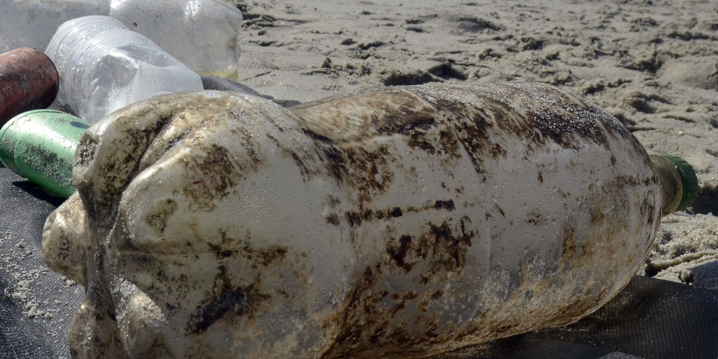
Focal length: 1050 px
**Question:** what depth is the bottle neck at 675,182 at
**Answer:** 22.7 inches.

**Question:** Find the distance between the green bottle cap at 685,181 and the camera.
**Answer:** 22.9 inches.

**Question:** In the real world, how long is the bottle neck at 675,182?
**Answer:** 1.2 inches.

